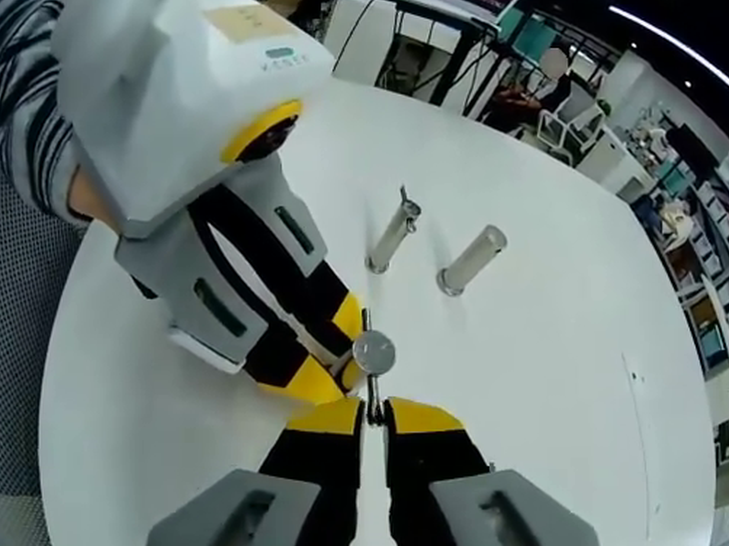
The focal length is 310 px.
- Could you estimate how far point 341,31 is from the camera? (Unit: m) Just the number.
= 1.413
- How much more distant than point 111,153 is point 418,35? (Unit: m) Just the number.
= 1.327
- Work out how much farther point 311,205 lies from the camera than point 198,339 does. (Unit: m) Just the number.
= 0.147
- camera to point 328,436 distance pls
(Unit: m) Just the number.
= 0.080
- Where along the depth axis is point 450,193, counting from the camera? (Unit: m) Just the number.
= 0.320
